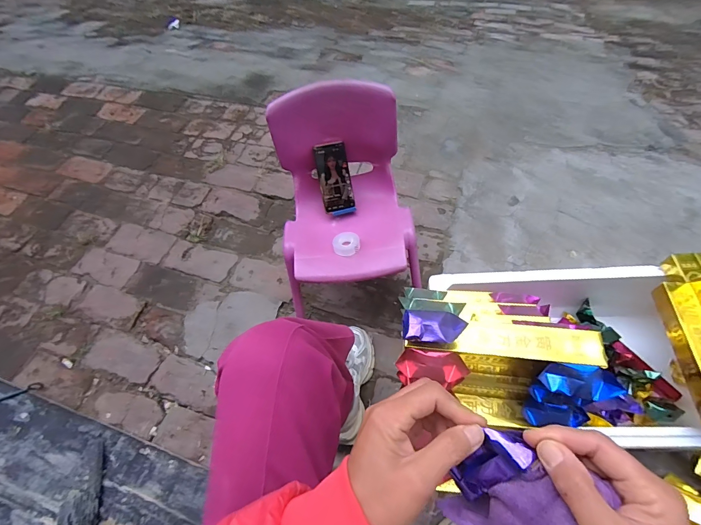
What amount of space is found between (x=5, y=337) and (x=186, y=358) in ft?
2.01

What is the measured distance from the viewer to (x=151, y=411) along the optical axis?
912 millimetres

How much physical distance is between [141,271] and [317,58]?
118.9 cm

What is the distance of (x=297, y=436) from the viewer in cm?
38.9

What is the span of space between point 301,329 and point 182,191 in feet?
3.27

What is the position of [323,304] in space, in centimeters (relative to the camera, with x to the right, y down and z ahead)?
(-7.3, 11.6, 96.6)

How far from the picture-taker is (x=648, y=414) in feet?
2.13

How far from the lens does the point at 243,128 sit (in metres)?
1.37

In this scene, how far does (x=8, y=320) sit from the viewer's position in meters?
1.10

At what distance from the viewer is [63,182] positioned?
51.59 inches

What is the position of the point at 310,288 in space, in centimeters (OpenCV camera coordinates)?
(-11.7, 7.5, 102.2)

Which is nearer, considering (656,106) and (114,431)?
(114,431)

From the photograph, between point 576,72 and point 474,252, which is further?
point 576,72

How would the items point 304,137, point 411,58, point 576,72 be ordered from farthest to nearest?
point 411,58 > point 576,72 > point 304,137

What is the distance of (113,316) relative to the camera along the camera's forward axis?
3.469ft

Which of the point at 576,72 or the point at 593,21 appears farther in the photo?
the point at 593,21

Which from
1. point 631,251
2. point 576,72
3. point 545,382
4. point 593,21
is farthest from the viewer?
point 593,21

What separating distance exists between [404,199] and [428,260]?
249mm

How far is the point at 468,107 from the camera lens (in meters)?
1.29

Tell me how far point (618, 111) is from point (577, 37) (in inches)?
31.05

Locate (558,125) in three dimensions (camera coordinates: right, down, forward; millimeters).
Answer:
(714, -470, 1164)

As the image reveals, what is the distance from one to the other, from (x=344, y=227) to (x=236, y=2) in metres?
2.14

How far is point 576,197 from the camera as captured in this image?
1.00m
